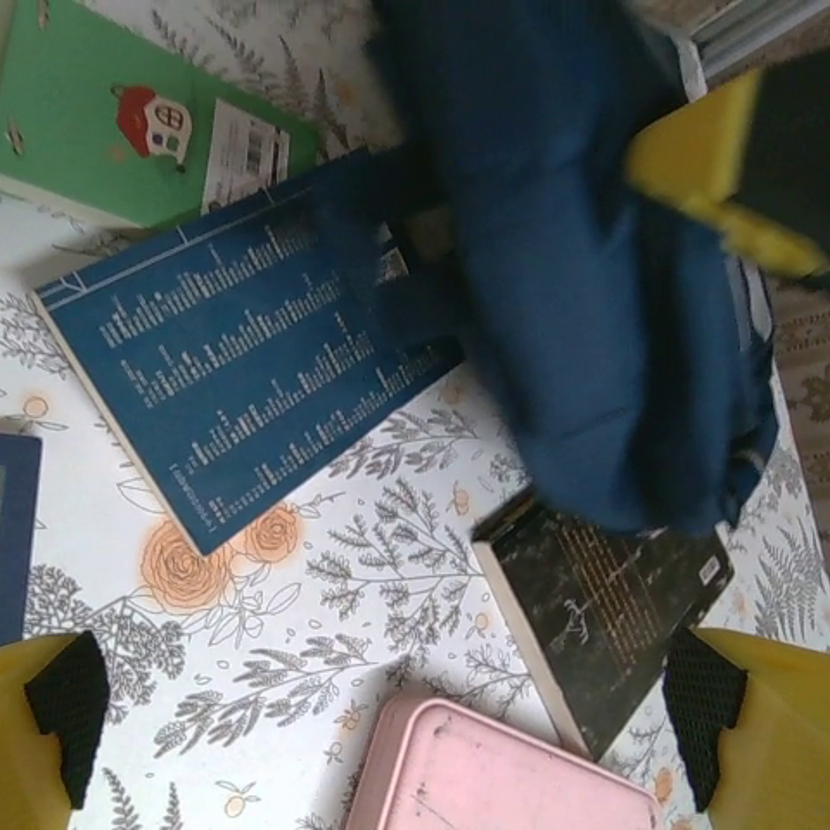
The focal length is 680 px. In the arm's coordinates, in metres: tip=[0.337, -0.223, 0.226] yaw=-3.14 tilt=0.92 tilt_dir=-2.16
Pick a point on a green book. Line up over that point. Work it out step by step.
Green book: at (144, 121)
Where the gripper would land: (67, 626)
Error right in the image ≈ 0.004 m
Error up in the image ≈ 0.215 m
Image right, in the arm's axes = (cos(yaw), sin(yaw)) = (cos(-3.14), sin(-3.14)) = (-1.000, -0.002)
Image up, in the arm's axes = (-sin(yaw), cos(yaw)) = (0.002, -1.000)
Move = error right × image right + error up × image up = 0.004 × (-1.000, -0.002) + 0.215 × (0.002, -1.000) = (-0.004, -0.215) m
Goal = tip + move = (0.337, -0.223) + (-0.004, -0.215) = (0.333, -0.438) m
Length of the move = √((-0.004)² + (-0.215)²) = 0.215 m
Lined up to begin with (within 0.02 m)? 0.215 ≥ 0.02, so no
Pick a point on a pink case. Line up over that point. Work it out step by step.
Pink case: at (505, 780)
Where the gripper would land: (67, 626)
Error right in the image ≈ 0.203 m
Error up in the image ≈ -0.077 m
Image right, in the arm's axes = (cos(yaw), sin(yaw)) = (cos(-3.14), sin(-3.14)) = (-1.000, -0.002)
Image up, in the arm's axes = (-sin(yaw), cos(yaw)) = (0.002, -1.000)
Move = error right × image right + error up × image up = 0.203 × (-1.000, -0.002) + (-0.077) × (0.002, -1.000) = (-0.203, 0.077) m
Goal = tip + move = (0.337, -0.223) + (-0.203, 0.077) = (0.134, -0.146) m
Length of the move = √((-0.203)² + 0.077²) = 0.217 m
Lined up to begin with (within 0.02 m)? 0.217 ≥ 0.02, so no
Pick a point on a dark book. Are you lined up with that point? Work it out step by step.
Dark book: at (609, 597)
Where the gripper would land: (67, 626)
Error right in the image ≈ 0.311 m
Error up in the image ≈ 0.010 m
Image right, in the arm's axes = (cos(yaw), sin(yaw)) = (cos(-3.14), sin(-3.14)) = (-1.000, -0.002)
Image up, in the arm's axes = (-sin(yaw), cos(yaw)) = (0.002, -1.000)
Move = error right × image right + error up × image up = 0.311 × (-1.000, -0.002) + 0.010 × (0.002, -1.000) = (-0.311, -0.011) m
Goal = tip + move = (0.337, -0.223) + (-0.311, -0.011) = (0.026, -0.234) m
Length of the move = √((-0.311)² + (-0.011)²) = 0.311 m
Lined up (within 0.02 m)? 0.311 ≥ 0.02, so no
